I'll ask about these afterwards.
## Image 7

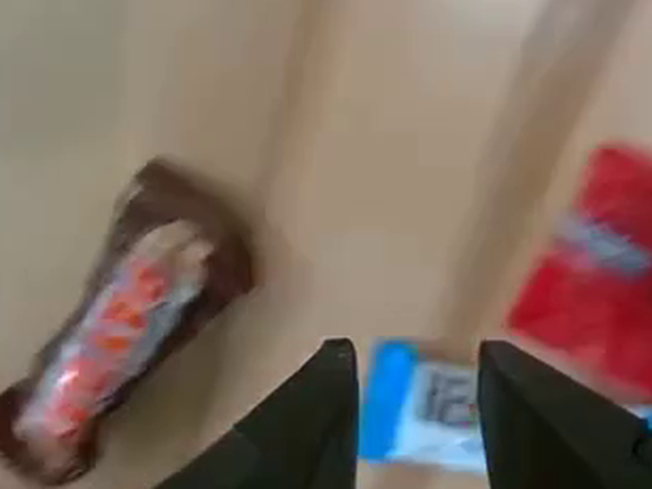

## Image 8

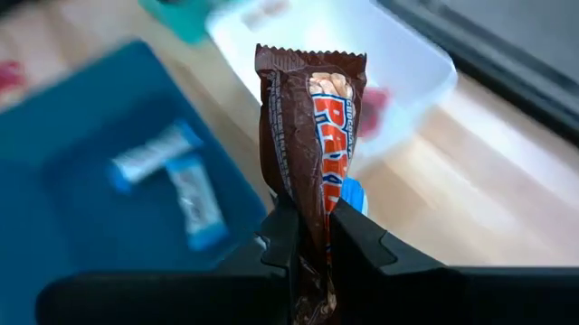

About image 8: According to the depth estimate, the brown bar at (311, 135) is 9.2 cm from the camera.
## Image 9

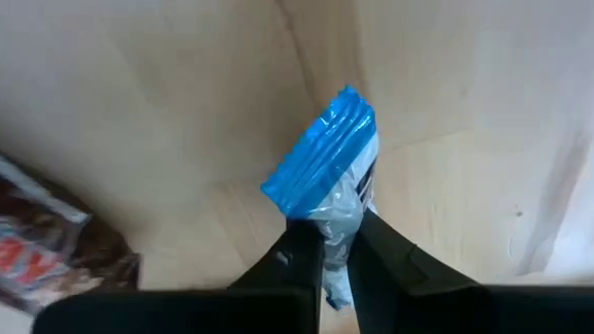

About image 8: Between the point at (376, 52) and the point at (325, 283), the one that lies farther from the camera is the point at (376, 52).
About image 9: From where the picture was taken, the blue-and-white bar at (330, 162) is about 8.3 cm away.
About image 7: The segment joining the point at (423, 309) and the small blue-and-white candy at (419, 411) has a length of 3.0 cm.
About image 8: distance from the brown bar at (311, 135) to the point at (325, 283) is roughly 4.5 cm
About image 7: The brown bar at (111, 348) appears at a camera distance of 17.5 cm.
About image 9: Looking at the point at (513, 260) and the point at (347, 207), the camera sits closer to the point at (347, 207).
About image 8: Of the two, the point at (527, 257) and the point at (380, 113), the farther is the point at (380, 113).
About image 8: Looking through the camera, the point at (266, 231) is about 7.6 cm away.
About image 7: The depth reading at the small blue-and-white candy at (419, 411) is 19.7 cm.
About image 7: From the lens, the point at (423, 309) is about 19.5 cm away.
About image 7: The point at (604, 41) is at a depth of 17.3 cm.
